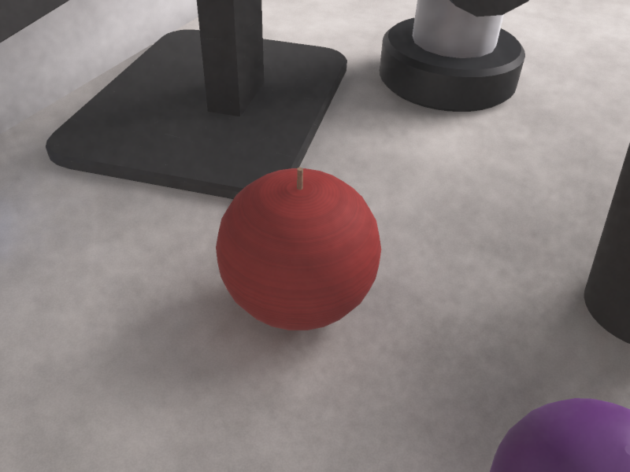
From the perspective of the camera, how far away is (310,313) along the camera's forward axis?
10.09 inches

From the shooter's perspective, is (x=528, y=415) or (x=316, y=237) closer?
(x=528, y=415)

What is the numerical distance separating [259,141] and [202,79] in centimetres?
10.2

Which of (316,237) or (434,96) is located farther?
(434,96)

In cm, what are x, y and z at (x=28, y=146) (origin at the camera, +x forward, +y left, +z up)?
(40.6, 19.6, 6.1)

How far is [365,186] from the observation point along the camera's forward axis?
38.3 centimetres

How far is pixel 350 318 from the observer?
29.9cm

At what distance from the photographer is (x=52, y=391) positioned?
0.262 meters

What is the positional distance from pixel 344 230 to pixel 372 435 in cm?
8.8

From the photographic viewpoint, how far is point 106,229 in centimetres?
34.4

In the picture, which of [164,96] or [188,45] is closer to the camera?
[164,96]

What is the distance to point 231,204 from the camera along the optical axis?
0.270 meters

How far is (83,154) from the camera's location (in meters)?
0.383

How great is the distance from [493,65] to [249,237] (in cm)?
28.3

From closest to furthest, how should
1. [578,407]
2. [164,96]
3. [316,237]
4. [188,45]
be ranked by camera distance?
[578,407], [316,237], [164,96], [188,45]

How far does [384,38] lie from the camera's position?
19.00 inches

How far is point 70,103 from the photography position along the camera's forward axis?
0.453 metres

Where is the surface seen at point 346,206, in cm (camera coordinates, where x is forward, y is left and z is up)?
(25.9, -1.4, 1.3)

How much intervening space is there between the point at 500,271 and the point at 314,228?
0.433 ft

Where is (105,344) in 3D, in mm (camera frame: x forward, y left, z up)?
(282, 100, -52)

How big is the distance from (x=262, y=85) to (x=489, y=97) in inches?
6.89

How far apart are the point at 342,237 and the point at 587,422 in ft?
0.374

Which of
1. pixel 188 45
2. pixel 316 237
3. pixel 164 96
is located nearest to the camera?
pixel 316 237
